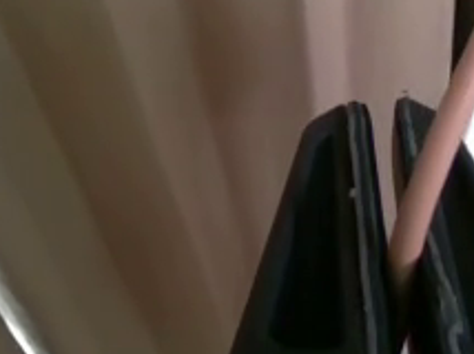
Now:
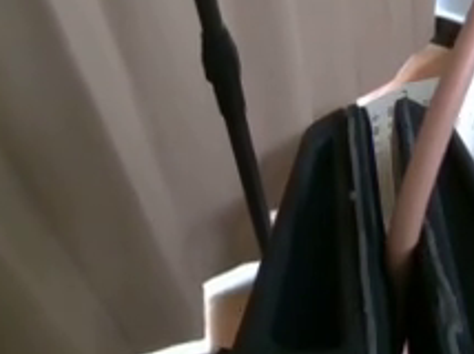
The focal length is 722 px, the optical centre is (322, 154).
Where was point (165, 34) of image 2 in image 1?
[399, 71]
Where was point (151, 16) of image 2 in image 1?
[392, 52]
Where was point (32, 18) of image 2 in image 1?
[283, 31]
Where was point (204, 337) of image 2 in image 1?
out of view
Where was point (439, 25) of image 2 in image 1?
out of view
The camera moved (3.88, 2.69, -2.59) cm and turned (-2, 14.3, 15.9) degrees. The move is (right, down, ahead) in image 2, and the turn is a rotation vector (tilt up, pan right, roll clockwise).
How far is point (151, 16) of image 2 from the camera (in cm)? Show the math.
Match in image 1: (392, 52)
Lens distortion: small
With the camera's turn undone = (392, 52) rotated by (2, -14.3, -15.9) degrees = (178, 35)
Parallax in x = 178 - 151 = 27 px
Pixels from centre = 178 - 322 = -144 px
Depth = (focal length * move right - pixels from centre * move ahead) / parallax = (722 * 3.88 - (-144) * (-2.59)) / 27 = (2801.36 - 372.96) / 27 = 2428.4 / 27 = 89.9 cm
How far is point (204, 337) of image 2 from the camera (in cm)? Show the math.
Match in image 1: out of view, so can't triangulate
Estimated depth ≈ 132.0 cm
